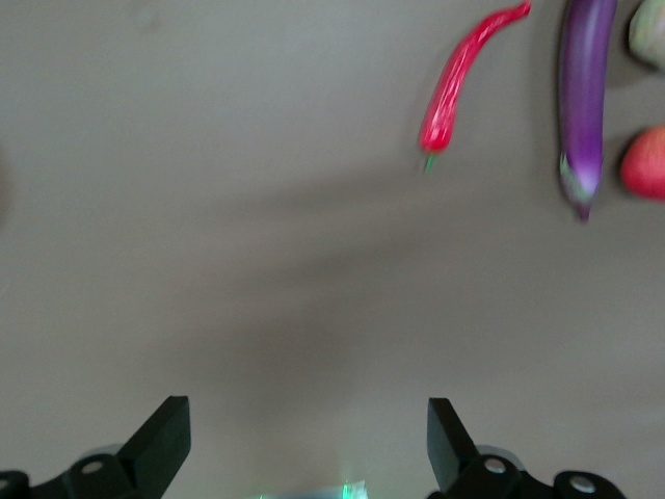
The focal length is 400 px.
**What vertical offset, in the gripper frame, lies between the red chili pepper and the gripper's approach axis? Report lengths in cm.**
up by 17.5

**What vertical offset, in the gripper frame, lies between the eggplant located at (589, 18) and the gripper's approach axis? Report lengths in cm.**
up by 25.2

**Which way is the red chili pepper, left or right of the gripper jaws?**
right

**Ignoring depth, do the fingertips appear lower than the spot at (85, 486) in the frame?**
no

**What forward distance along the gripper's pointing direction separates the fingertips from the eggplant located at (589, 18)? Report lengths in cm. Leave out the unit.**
20.9

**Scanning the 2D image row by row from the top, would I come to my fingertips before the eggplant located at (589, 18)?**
no

